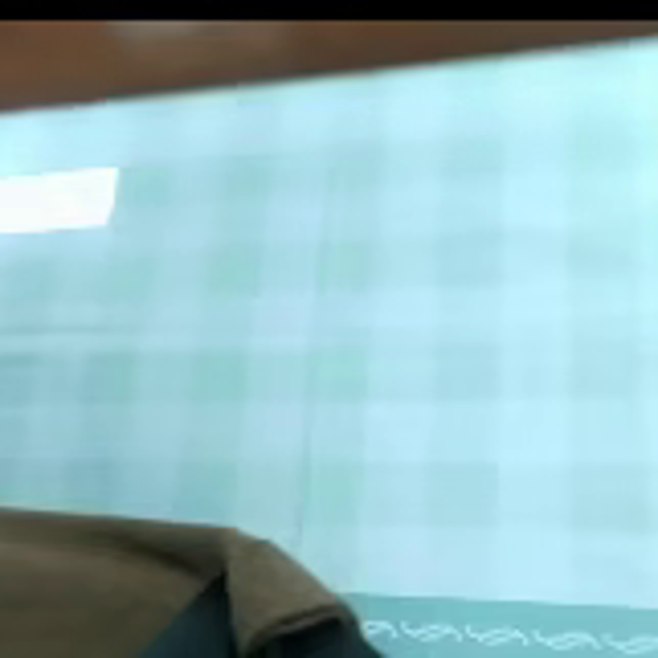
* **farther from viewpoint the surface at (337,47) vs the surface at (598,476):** surface at (337,47)
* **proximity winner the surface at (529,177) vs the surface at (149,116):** surface at (529,177)
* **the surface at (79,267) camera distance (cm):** 66.7
